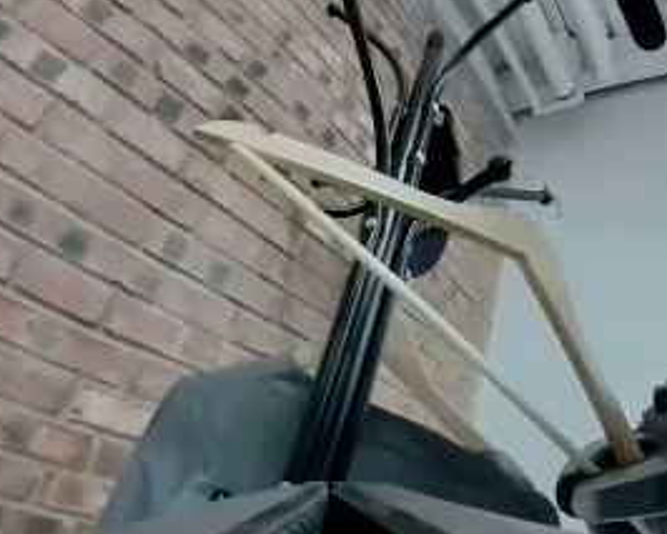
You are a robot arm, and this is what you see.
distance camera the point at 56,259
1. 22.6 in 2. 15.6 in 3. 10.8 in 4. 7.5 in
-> 2.
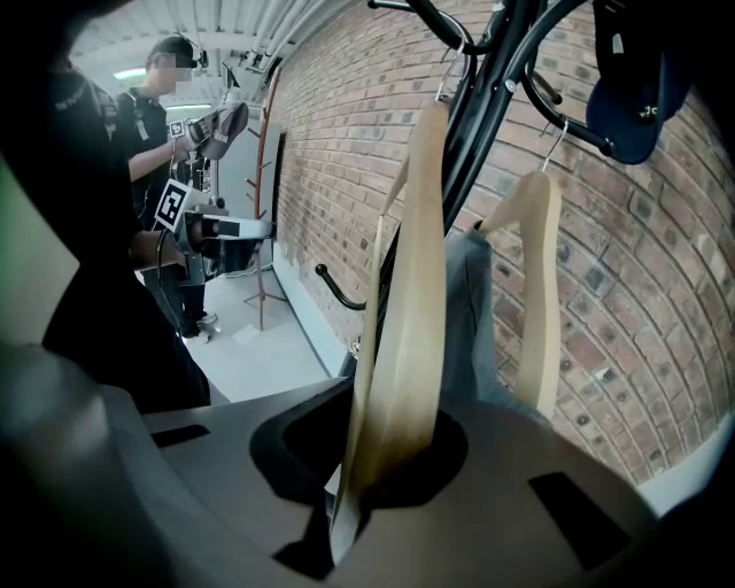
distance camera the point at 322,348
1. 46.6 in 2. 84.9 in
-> 1.
